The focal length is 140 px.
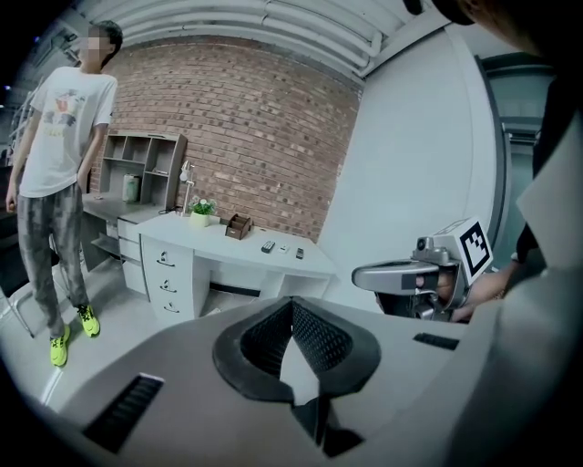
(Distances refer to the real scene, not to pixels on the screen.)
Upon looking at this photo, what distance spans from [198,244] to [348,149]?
4.815 ft

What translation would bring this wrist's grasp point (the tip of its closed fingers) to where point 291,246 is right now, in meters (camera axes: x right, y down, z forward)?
(0.013, 0.059, 0.884)

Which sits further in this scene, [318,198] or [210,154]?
[318,198]

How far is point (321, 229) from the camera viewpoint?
1.36 m

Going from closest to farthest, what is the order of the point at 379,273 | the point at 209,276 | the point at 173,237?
the point at 379,273 → the point at 173,237 → the point at 209,276

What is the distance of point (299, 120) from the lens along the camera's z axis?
39.88 inches

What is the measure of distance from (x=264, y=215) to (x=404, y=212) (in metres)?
1.02

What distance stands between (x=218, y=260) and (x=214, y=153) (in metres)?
0.88

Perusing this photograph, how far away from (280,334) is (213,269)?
1.32m

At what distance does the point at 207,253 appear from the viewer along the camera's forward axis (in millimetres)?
601

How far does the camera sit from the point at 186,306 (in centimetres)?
71.0

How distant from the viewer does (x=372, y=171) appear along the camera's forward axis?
85.3cm

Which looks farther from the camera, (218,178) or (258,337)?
(218,178)

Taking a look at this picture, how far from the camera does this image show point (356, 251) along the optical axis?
2.841ft

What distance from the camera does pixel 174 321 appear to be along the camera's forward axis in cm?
71.9

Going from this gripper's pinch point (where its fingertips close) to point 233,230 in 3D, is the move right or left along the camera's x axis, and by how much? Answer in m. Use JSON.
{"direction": "left", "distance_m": 0.340}

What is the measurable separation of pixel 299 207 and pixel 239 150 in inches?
27.98

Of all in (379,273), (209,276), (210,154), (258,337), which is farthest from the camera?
(209,276)

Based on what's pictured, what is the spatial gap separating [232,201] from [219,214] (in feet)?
0.56

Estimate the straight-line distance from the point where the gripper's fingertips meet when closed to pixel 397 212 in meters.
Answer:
0.79

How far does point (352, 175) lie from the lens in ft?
3.50

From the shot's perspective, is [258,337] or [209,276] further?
[209,276]

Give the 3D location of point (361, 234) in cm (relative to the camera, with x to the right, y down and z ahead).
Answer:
(48.2, 2.4, 85.8)

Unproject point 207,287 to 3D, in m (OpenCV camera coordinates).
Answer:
(-0.745, 0.516, 1.097)

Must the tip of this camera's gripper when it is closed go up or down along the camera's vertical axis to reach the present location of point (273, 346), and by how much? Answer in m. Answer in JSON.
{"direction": "down", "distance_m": 0.021}

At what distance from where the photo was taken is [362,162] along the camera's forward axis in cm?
97.0

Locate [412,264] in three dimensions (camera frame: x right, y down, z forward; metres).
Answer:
(0.163, 0.045, 0.143)
